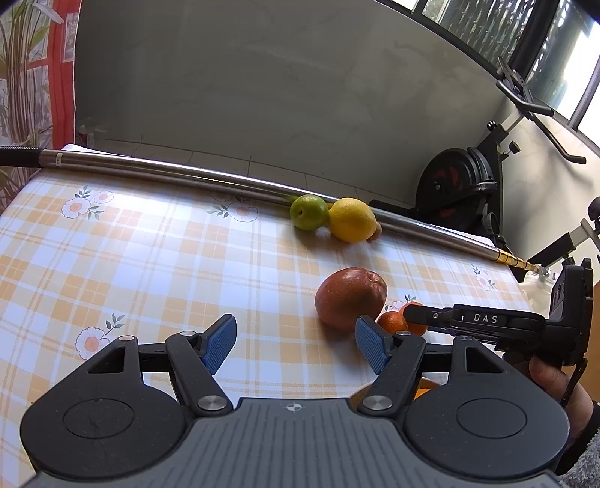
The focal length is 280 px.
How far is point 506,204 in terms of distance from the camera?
1101 millimetres

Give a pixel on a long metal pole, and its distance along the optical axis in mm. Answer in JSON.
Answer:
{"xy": [169, 174], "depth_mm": 326}

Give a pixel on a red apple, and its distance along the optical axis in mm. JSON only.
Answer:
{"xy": [351, 296], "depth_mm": 238}

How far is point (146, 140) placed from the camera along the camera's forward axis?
122.0 centimetres

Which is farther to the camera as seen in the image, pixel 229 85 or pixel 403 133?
pixel 403 133

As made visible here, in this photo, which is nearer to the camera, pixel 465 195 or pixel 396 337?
pixel 396 337

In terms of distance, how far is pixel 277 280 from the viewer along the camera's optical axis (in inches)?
11.39

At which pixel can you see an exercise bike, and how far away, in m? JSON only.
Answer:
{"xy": [461, 187], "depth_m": 1.089}

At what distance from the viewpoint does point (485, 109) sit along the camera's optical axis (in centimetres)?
115.4

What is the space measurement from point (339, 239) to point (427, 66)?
1252mm

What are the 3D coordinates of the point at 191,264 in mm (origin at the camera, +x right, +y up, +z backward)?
(-103, -10, -267)

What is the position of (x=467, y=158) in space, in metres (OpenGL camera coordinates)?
(0.801, 0.441, -1.071)

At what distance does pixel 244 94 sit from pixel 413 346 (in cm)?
132.2

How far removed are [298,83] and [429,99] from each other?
66.9 centimetres

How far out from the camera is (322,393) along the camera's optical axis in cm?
21.9

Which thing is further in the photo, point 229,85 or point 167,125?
point 167,125

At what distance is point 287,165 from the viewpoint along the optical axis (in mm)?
1427

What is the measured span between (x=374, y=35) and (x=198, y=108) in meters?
0.89

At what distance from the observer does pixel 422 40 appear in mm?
931

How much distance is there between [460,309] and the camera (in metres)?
0.21
